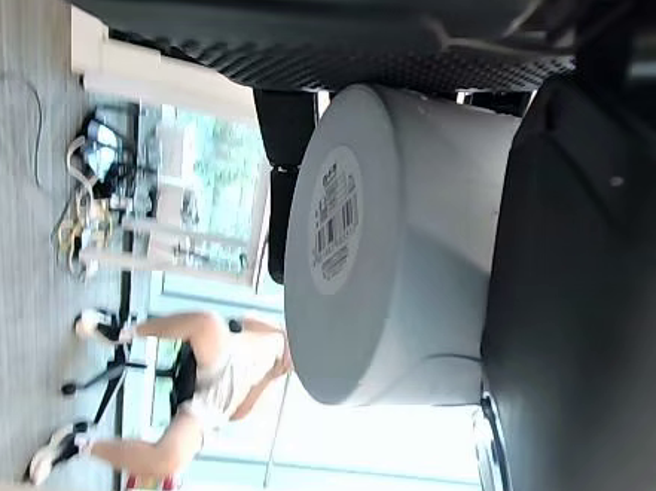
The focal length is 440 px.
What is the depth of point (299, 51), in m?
0.08
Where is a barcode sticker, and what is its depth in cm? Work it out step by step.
Position in the image: (335, 203)
Opposite edges: (331, 294), (341, 145)
Span in the image = sqrt((341 - 331)^2 + (294 - 145)^2) = 149 px
Actual span: about 3.0 cm
Depth = focal length * actual span / span in the image = 440 * 3.0 / 149 = 8.9 cm
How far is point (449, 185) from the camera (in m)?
0.07
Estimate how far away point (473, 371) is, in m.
0.07
